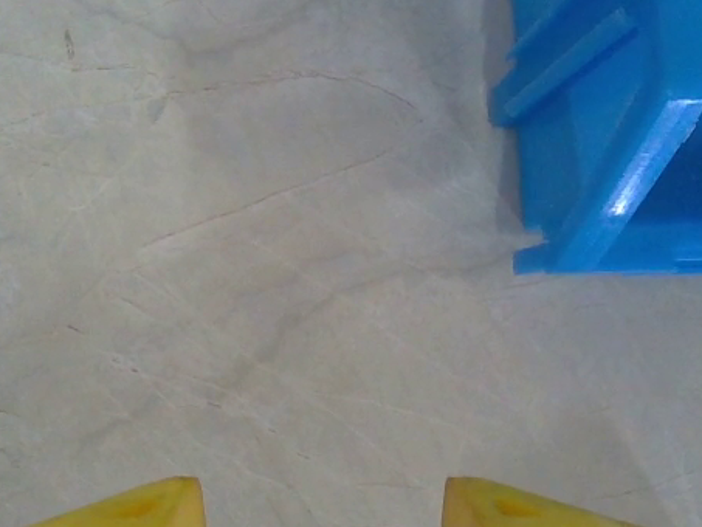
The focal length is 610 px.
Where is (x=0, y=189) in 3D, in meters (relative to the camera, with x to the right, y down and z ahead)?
(-0.131, -0.028, 0.220)

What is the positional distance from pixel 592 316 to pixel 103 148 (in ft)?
0.661

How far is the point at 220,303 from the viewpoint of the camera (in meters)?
0.228

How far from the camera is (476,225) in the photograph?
24.2cm

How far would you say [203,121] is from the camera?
23.1 centimetres

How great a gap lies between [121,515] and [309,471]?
0.527ft

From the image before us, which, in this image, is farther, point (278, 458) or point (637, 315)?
point (637, 315)

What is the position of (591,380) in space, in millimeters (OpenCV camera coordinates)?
(95, 46, 244)

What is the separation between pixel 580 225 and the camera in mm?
173

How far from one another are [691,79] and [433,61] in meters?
0.124

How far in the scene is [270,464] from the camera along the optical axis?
0.227 m

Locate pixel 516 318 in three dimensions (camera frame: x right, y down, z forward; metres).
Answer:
(0.065, 0.022, 0.242)

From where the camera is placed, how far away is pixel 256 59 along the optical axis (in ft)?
0.772

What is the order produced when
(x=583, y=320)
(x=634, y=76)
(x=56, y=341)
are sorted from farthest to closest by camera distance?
(x=583, y=320)
(x=56, y=341)
(x=634, y=76)

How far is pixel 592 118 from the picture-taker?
0.575ft

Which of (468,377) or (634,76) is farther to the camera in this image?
(468,377)

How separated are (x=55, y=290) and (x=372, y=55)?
15.1 cm

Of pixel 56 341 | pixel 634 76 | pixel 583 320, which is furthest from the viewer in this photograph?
pixel 583 320

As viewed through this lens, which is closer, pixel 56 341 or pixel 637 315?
pixel 56 341

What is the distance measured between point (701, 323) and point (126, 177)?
0.770 feet

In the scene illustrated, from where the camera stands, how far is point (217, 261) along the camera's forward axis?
9.00 inches

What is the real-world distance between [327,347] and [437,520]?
0.079 metres

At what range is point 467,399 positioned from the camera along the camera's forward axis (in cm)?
23.8
